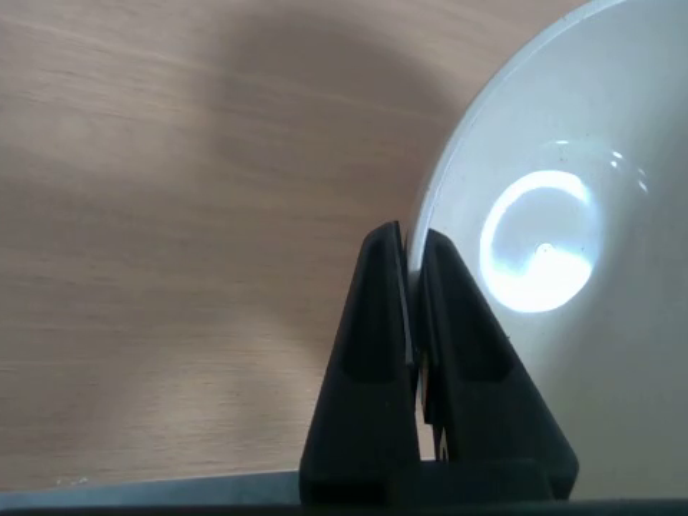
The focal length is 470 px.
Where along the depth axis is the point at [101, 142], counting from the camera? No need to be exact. Looks like 15 centimetres.
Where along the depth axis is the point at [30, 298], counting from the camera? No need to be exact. Looks like 13 centimetres.
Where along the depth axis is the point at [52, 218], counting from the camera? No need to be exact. Looks like 14 centimetres.
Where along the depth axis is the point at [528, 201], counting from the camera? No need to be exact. Looks like 15 centimetres.
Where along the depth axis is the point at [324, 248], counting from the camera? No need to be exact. Looks like 17 centimetres.
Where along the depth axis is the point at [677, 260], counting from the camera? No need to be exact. Looks like 15 centimetres.
